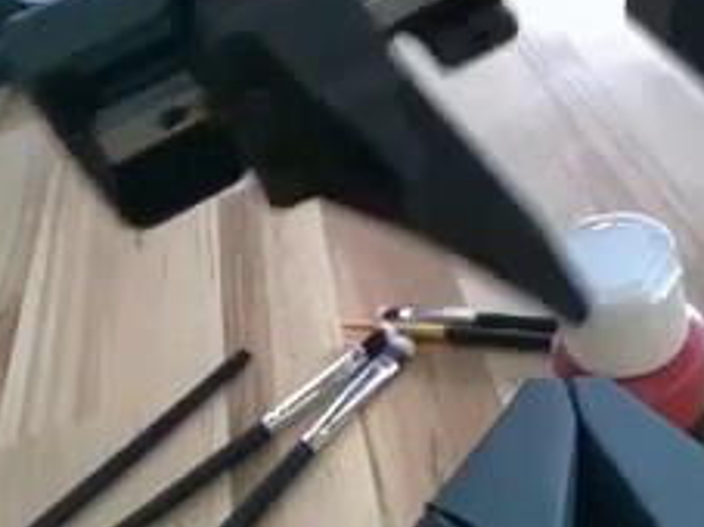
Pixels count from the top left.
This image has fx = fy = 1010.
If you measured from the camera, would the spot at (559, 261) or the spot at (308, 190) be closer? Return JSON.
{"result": "spot at (559, 261)"}
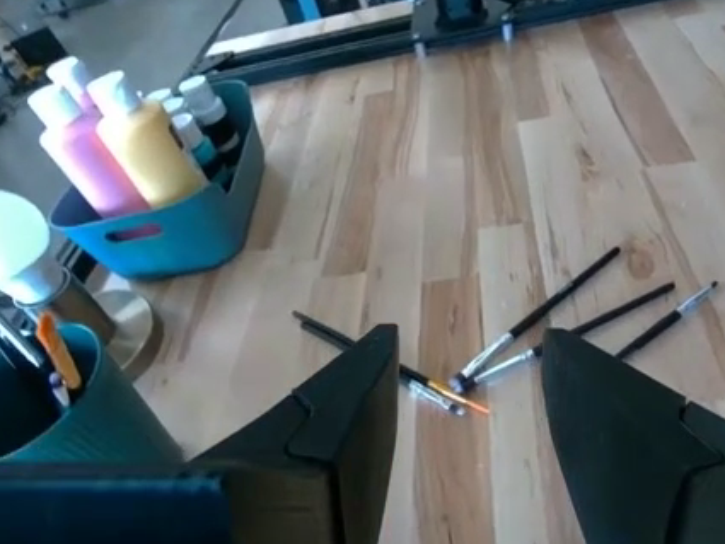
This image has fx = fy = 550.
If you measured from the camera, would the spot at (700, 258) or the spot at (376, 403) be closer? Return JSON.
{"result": "spot at (376, 403)"}
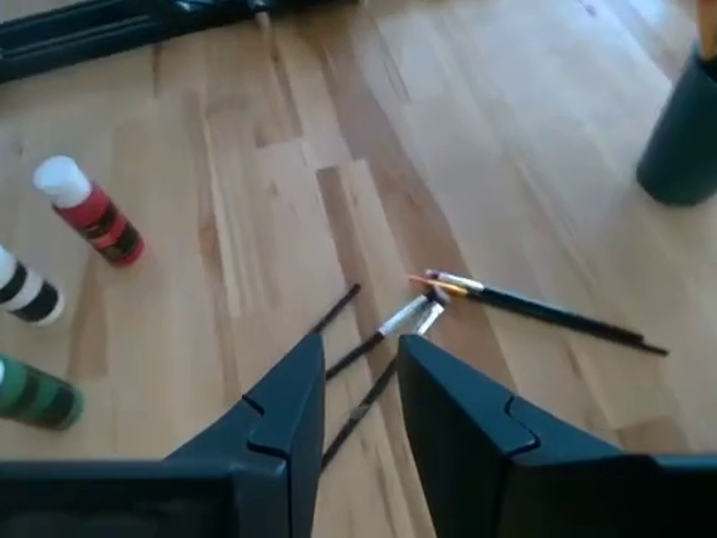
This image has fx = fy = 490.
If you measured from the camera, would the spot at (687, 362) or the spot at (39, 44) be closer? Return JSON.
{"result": "spot at (687, 362)"}
